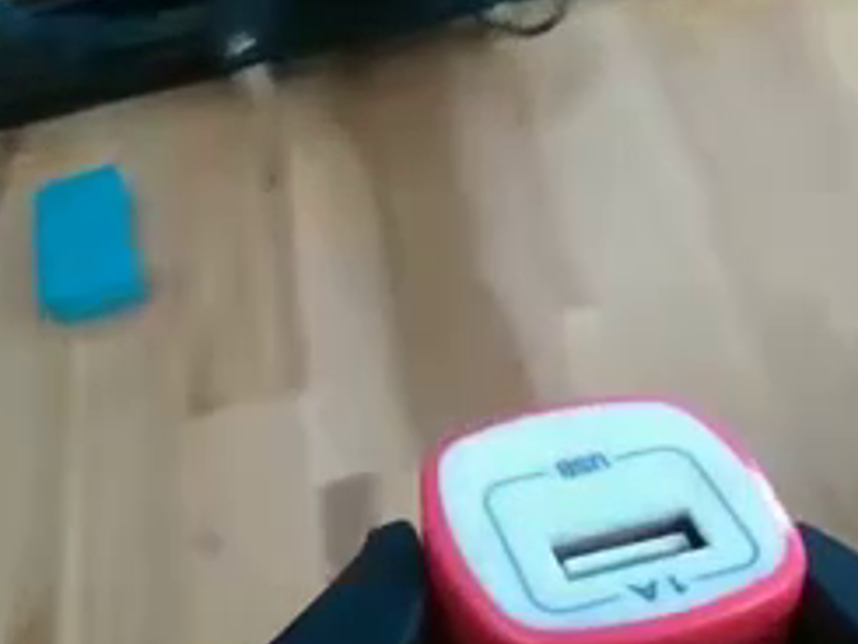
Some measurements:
Width of the blue block @ 85,204 greater than 0.86 inches?
1. No
2. Yes
Answer: 2
Camera-to-blue block @ 85,204 range?
1. 26.4 inches
2. 8.0 inches
3. 17.7 inches
4. 11.9 inches
Answer: 3
